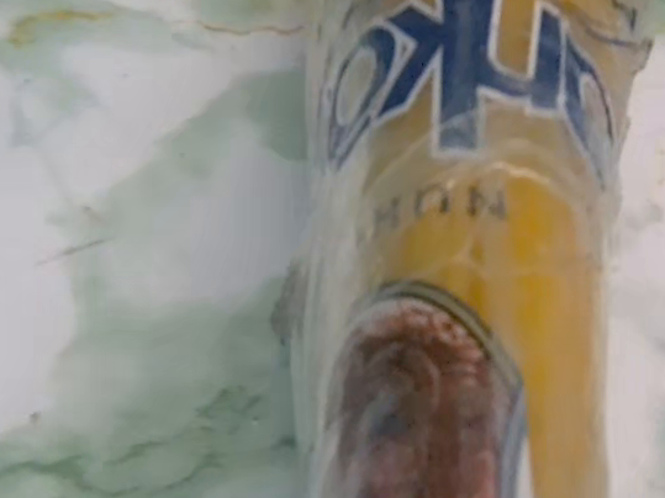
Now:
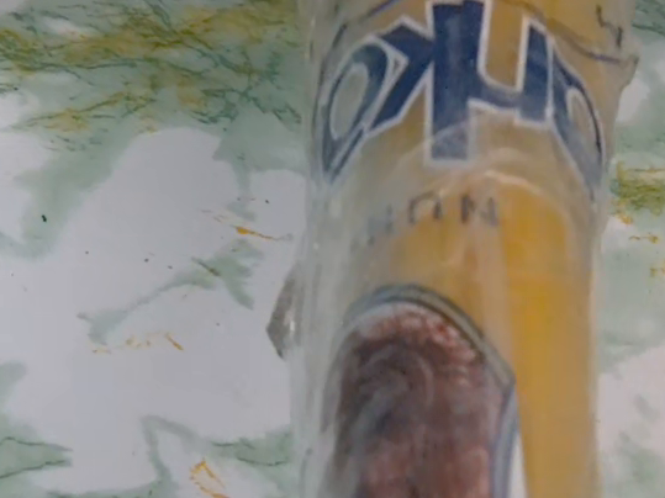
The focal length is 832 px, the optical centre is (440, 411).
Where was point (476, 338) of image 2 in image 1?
moved
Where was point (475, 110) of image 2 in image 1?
moved
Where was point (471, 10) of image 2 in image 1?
moved
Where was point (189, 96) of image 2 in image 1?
out of view
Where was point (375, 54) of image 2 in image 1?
moved
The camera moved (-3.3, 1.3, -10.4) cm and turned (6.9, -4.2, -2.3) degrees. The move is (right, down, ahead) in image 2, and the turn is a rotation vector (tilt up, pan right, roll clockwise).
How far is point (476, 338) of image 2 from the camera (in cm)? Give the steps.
In image 1: it moved, so can't triangulate
Depth ≈ 7.8 cm
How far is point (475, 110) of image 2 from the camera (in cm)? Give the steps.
In image 1: it moved, so can't triangulate
Depth ≈ 9.1 cm
